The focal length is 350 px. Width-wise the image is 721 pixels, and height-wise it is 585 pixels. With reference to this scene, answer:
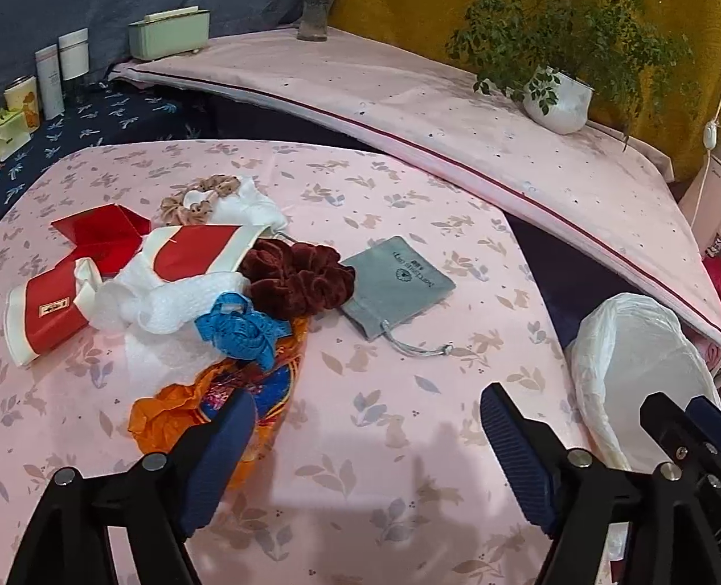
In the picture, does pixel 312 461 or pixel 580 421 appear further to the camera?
pixel 580 421

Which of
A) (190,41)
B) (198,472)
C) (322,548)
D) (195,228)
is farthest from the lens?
(190,41)

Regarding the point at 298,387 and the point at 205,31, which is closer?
the point at 298,387

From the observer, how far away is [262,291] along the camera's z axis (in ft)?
0.669

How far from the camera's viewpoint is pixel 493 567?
0.152m

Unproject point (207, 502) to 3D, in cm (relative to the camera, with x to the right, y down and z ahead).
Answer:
(-3.9, 5.3, 7.1)

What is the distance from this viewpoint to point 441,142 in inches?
16.28

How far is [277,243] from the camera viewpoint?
0.797 feet

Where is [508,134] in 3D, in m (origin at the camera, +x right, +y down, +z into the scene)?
(0.255, -0.274, 0.526)

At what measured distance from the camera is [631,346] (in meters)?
0.335

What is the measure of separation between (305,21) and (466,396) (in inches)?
44.10

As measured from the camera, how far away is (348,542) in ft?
0.518

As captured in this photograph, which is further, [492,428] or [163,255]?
[163,255]

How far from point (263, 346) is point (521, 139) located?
0.563 metres

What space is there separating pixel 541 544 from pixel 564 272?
0.419m

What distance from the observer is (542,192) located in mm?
385

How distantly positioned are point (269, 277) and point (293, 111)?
36.4 centimetres

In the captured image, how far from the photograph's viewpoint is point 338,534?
0.160 metres

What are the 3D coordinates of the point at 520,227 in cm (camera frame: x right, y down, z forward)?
(22.1, -8.9, 44.3)

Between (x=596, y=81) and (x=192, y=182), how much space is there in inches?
32.33

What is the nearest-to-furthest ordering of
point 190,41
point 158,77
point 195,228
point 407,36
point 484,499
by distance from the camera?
point 484,499, point 195,228, point 158,77, point 190,41, point 407,36

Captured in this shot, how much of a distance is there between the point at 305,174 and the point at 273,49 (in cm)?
60.8

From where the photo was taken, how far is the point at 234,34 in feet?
2.788
